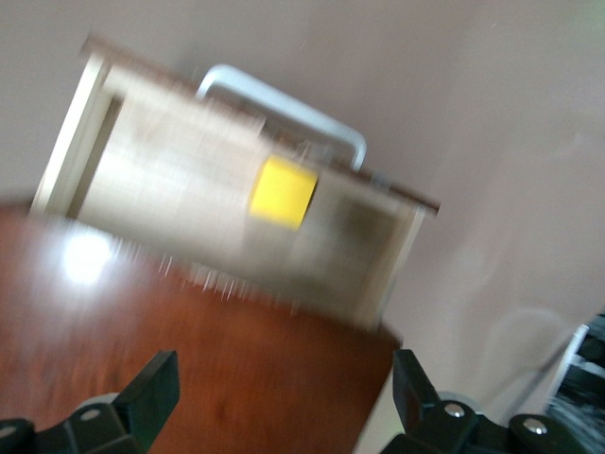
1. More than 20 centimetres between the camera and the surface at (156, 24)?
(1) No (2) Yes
2
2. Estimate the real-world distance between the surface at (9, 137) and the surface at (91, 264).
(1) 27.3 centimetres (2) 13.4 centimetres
1
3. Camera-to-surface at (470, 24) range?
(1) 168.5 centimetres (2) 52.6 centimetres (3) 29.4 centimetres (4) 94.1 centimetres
2
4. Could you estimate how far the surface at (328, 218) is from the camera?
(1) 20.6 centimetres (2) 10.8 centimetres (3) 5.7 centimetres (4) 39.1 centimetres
4
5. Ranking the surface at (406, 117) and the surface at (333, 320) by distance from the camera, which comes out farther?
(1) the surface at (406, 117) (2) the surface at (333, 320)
1
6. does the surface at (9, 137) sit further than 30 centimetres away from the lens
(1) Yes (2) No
1
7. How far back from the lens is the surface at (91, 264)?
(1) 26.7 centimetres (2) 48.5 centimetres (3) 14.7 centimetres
1
